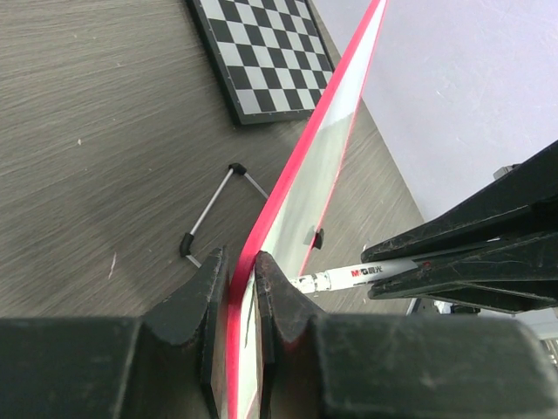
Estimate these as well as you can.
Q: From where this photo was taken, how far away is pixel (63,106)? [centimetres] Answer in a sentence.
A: In this image, the depth of pixel (63,106) is roughly 34.3 centimetres.
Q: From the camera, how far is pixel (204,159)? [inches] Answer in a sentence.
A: The z-distance from the camera to pixel (204,159) is 18.0 inches.
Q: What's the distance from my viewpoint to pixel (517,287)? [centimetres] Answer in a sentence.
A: Pixel (517,287) has a depth from the camera of 17.5 centimetres.
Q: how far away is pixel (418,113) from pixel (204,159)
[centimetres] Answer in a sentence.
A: The real-world distance between pixel (204,159) and pixel (418,113) is approximately 55.2 centimetres.
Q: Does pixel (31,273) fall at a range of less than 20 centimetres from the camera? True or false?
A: False
